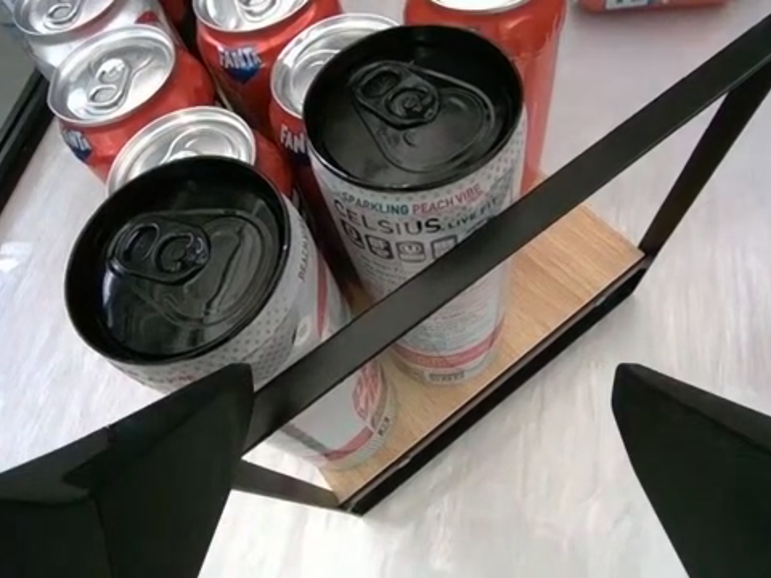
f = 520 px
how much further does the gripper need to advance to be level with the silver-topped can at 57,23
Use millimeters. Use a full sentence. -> The axial distance from the jaws to the silver-topped can at 57,23 is 157 mm.
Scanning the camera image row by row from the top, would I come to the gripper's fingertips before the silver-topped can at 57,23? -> No.
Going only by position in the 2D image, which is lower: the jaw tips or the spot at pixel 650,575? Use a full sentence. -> The spot at pixel 650,575 is lower in the 2D image.
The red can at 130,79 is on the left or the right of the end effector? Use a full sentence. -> From the hand's current position, the red can at 130,79 is to the left.
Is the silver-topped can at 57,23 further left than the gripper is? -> yes
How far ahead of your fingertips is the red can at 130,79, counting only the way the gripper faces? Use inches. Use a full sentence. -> Moving straight along its axis, the tool tip reaches the level of the red can at 130,79 after 4.8 in.
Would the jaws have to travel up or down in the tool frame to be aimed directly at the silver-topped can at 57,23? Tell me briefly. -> Shift up.
